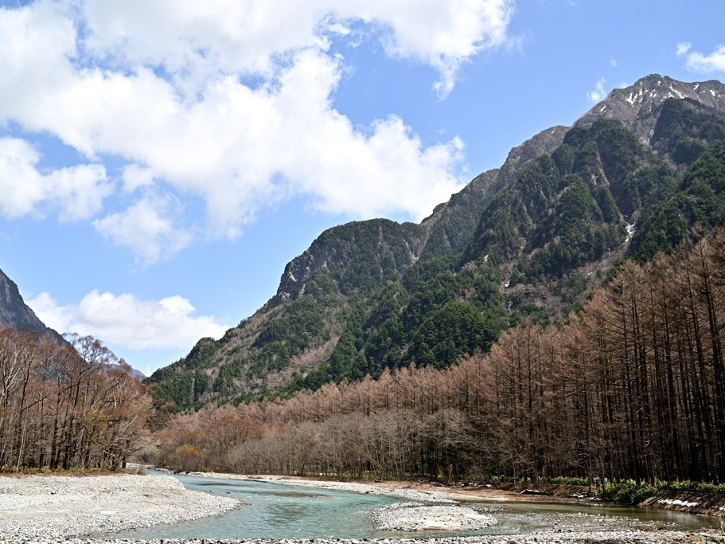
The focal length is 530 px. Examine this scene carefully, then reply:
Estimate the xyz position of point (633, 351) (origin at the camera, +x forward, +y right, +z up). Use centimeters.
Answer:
(4767, 2410, -710)

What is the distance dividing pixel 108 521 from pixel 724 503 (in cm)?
3363

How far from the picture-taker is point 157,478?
7736 centimetres

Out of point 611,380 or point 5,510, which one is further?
point 611,380

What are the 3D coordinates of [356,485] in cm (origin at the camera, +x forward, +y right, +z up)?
(7844, -97, -3175)

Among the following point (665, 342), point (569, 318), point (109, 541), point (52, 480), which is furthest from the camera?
point (569, 318)

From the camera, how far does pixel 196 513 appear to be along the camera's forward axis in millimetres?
34362

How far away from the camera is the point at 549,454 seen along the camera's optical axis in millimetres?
59583

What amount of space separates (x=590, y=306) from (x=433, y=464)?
121ft

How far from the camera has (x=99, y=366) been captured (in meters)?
67.9

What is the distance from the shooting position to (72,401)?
66351 millimetres

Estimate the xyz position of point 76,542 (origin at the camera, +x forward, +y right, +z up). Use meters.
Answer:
(19.30, -10.66, -10.03)

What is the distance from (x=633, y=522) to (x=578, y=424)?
27.5 metres

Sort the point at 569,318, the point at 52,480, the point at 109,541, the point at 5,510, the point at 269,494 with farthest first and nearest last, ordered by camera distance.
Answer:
1. the point at 569,318
2. the point at 269,494
3. the point at 52,480
4. the point at 5,510
5. the point at 109,541

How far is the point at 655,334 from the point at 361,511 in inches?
1047

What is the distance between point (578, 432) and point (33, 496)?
49.7 m

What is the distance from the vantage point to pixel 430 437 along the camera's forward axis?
255 ft

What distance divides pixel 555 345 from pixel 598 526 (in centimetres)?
3776

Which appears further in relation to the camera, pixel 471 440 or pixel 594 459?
pixel 471 440

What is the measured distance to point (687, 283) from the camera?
38774 mm

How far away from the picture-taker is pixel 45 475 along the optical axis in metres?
53.8

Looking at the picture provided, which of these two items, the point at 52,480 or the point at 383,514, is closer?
the point at 383,514

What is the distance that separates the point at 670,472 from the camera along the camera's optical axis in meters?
45.9
